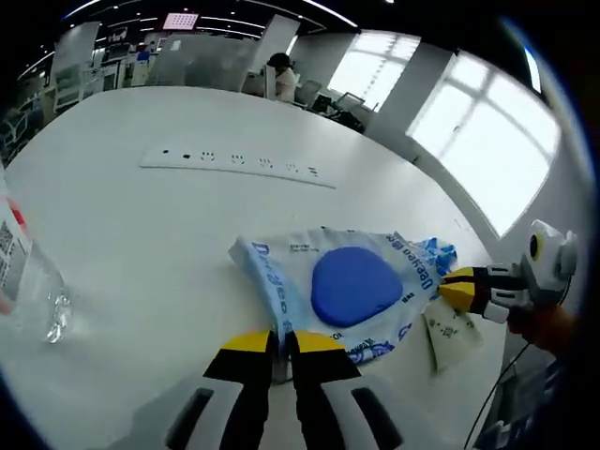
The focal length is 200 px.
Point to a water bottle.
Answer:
[22, 281]

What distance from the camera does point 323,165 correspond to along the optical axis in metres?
0.329

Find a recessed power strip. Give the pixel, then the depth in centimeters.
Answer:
(234, 161), 25.1 centimeters

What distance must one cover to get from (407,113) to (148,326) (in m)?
3.099

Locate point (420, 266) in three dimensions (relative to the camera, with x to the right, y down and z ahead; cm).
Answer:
(15.8, 3.5, 21.0)

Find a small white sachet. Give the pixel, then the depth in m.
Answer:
(451, 330), 0.150 m

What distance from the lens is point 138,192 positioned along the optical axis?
166 mm

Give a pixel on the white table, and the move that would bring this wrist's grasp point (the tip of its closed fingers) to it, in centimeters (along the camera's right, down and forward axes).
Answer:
(140, 216), offset (-14.7, -7.2, 2.7)

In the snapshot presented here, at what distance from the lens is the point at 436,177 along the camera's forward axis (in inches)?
72.25

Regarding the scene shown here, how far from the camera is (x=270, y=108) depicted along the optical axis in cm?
47.9

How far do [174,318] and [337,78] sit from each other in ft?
14.492

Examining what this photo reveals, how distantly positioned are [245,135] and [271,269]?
0.902 ft

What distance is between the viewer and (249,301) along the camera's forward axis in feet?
0.481

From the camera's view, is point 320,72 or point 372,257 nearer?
point 372,257

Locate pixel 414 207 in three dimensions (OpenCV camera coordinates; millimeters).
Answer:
(269, -68, 379)

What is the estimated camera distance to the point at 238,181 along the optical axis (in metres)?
0.228

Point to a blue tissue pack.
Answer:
[437,253]

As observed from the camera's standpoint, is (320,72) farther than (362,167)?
Yes

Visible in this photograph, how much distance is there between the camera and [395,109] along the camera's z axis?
2.156m

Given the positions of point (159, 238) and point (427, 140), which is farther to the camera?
point (427, 140)

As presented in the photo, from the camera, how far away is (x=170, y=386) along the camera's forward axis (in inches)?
3.34

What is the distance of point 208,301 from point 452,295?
0.244m
